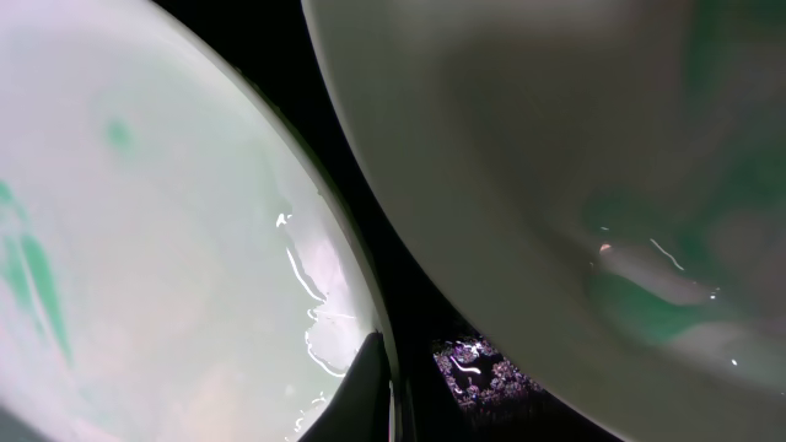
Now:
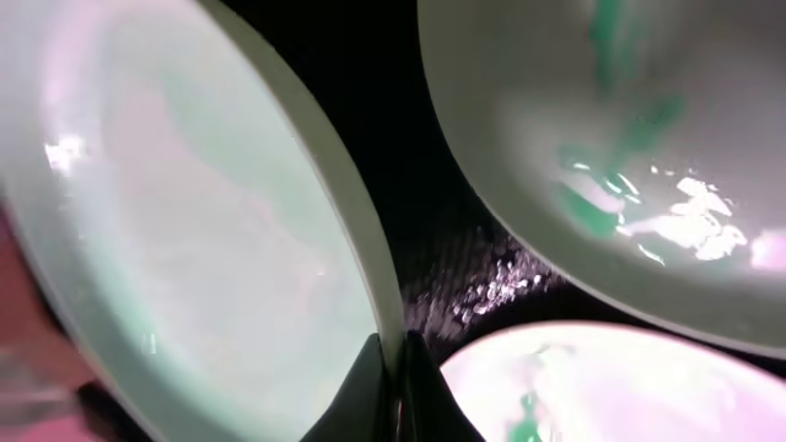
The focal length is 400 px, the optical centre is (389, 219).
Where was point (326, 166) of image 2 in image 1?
moved
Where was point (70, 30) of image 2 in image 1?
out of view
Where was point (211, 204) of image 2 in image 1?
out of view
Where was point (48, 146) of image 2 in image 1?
out of view
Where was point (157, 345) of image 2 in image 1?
out of view
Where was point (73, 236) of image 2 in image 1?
out of view
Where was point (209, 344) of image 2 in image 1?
out of view
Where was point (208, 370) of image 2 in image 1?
out of view
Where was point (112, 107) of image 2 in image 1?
out of view
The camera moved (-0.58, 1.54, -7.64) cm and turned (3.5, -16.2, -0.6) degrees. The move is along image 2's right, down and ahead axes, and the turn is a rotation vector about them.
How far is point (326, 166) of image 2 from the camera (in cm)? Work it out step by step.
Match in image 1: it moved, so can't triangulate
Estimated depth ≈ 8.8 cm
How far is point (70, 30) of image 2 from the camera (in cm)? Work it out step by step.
Match in image 1: out of view, so can't triangulate
Estimated depth ≈ 11.1 cm
